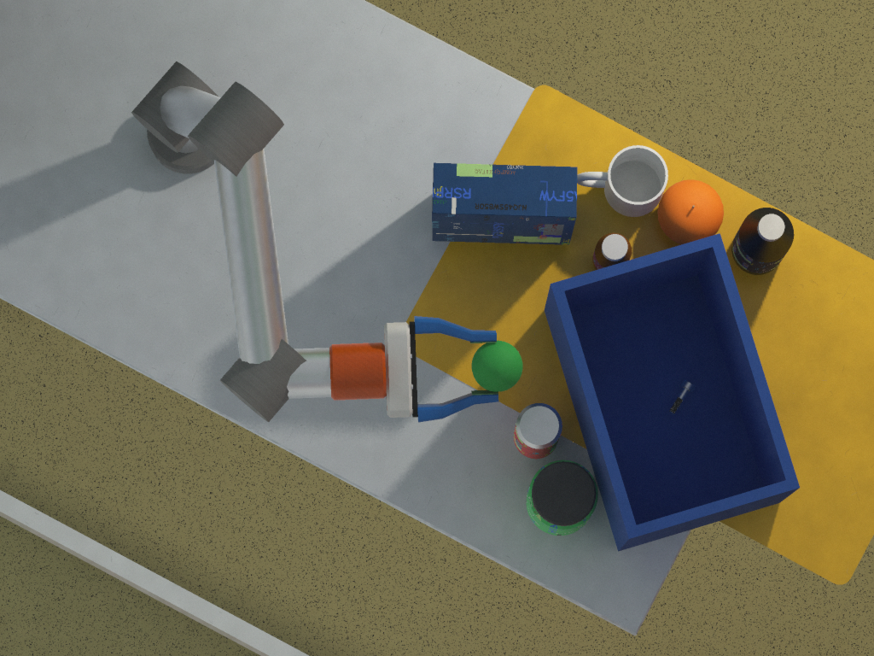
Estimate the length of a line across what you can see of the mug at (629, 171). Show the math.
Actual size: about 8.0 cm
Edge pixels: (608, 202), (647, 147)
Apparent size = sqrt((647 - 608)^2 + (202 - 147)^2) = 67 px
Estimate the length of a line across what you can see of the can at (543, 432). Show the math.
Actual size: about 5.2 cm
Edge pixels: (515, 425), (559, 436)
Apparent size = sqrt((559 - 515)^2 + (436 - 425)^2) = 45 px
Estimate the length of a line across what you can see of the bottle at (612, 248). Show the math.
Actual size: about 4.6 cm
Edge pixels: (593, 254), (629, 243)
Apparent size = sqrt((629 - 593)^2 + (254 - 243)^2) = 38 px
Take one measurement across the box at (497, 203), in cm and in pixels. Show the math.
Actual size: about 16.3 cm
Edge pixels: (433, 201), (576, 206)
Apparent size = sqrt((576 - 433)^2 + (206 - 201)^2) = 143 px
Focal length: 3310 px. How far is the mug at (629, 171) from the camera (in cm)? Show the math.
Depth = focal length * actual size / apparent size = 3310 * 8.0 / 67 = 395.2 cm
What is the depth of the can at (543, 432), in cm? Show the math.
Depth = focal length * actual size / apparent size = 3310 * 5.2 / 45 = 382.5 cm
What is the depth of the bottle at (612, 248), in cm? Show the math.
Depth = focal length * actual size / apparent size = 3310 * 4.6 / 38 = 400.7 cm
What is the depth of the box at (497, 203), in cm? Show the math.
Depth = focal length * actual size / apparent size = 3310 * 16.3 / 143 = 377.3 cm
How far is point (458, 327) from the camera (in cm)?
364.5
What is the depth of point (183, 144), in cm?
379.1
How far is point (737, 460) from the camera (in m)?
3.922
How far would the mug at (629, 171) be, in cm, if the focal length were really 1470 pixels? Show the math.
Depth = focal length * actual size / apparent size = 1470 * 8.0 / 67 = 175.5 cm
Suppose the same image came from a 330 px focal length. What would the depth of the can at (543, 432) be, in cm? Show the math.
Depth = focal length * actual size / apparent size = 330 * 5.2 / 45 = 38.1 cm
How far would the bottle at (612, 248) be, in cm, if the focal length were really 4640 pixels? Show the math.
Depth = focal length * actual size / apparent size = 4640 * 4.6 / 38 = 561.7 cm
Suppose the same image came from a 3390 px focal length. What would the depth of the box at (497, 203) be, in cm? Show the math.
Depth = focal length * actual size / apparent size = 3390 * 16.3 / 143 = 386.4 cm
